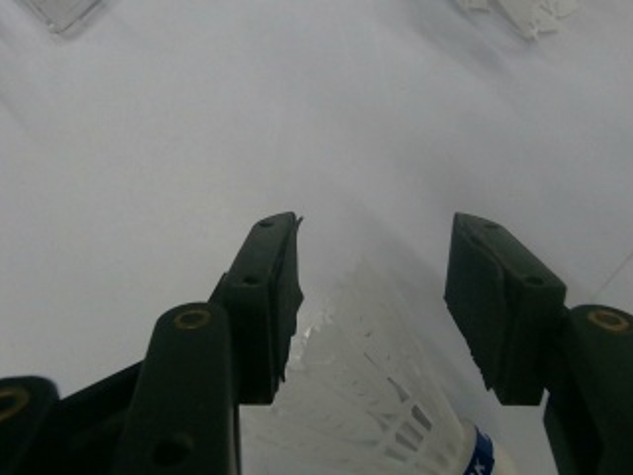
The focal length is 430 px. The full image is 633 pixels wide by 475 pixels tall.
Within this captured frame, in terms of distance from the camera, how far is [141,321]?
0.169 meters

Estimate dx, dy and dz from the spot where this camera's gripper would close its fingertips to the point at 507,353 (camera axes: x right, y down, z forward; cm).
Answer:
(1.9, 1.4, -3.7)

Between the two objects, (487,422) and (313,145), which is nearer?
(487,422)

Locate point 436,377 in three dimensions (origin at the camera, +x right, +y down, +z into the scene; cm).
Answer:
(3.9, 4.5, 13.6)

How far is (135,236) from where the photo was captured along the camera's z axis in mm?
179

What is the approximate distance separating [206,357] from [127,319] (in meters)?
0.122

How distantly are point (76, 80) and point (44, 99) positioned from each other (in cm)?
1.7

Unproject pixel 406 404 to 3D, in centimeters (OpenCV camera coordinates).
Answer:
(2.8, 5.1, 13.0)

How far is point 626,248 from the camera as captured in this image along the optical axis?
138 mm

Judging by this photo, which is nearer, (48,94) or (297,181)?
(297,181)

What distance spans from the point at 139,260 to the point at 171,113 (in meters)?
0.064

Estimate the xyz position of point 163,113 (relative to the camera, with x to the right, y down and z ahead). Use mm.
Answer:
(-66, -54, 190)

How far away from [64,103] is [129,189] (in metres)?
0.058

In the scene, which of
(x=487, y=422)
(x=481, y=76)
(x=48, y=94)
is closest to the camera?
(x=487, y=422)

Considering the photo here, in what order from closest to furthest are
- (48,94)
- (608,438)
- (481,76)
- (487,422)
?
(608,438) → (487,422) → (481,76) → (48,94)

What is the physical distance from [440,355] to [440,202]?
5.4 cm

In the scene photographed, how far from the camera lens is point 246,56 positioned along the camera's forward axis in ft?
0.616

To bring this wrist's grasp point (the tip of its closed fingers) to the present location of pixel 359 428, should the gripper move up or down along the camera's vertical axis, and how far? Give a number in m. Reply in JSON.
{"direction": "down", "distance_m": 0.052}

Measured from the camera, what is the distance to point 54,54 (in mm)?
211

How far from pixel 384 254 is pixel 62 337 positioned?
131mm

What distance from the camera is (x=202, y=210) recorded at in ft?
0.573

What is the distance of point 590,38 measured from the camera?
157mm

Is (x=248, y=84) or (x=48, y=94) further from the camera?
(x=48, y=94)

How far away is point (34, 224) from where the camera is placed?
191 mm

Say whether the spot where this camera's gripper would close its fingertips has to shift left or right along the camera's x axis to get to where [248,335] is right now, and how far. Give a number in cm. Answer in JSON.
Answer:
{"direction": "left", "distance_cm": 2.7}

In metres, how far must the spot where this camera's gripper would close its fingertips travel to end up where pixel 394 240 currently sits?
0.046

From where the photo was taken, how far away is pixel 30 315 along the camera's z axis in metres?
0.180
